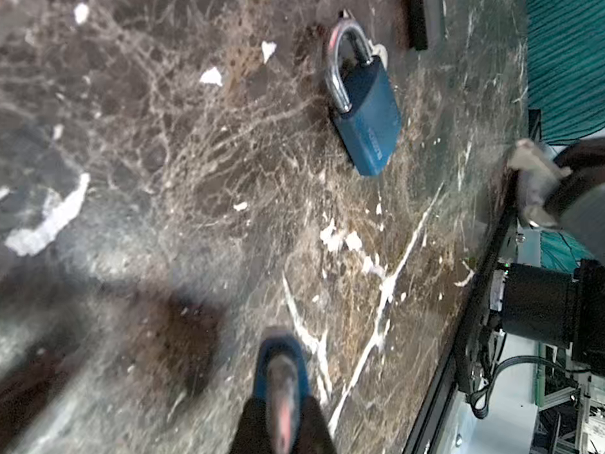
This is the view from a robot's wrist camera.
1. length the small blue padlock at (366, 119) please
[mm] No need to be exact. Leave out the unit.
64
2. What's farther from the viewpoint: the black padlock at (427, 9) or the small blue padlock at (366, 119)?
black padlock
